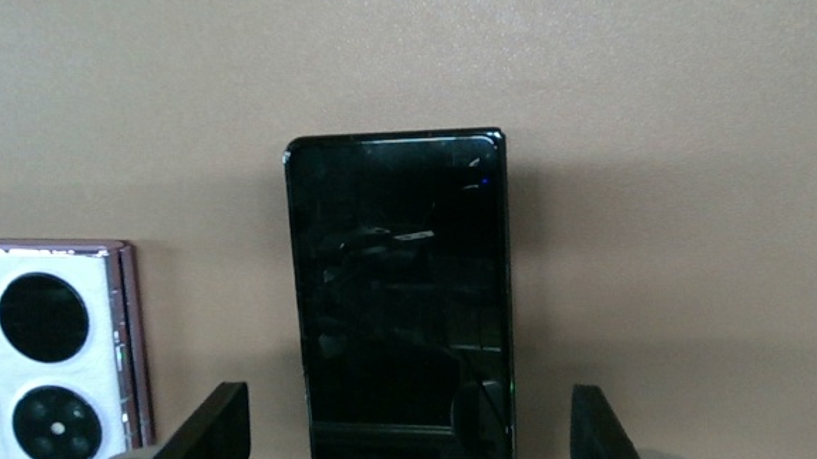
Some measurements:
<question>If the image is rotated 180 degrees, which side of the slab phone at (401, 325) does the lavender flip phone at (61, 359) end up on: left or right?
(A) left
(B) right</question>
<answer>B</answer>
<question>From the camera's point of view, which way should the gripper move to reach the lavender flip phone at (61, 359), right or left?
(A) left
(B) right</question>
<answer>A</answer>
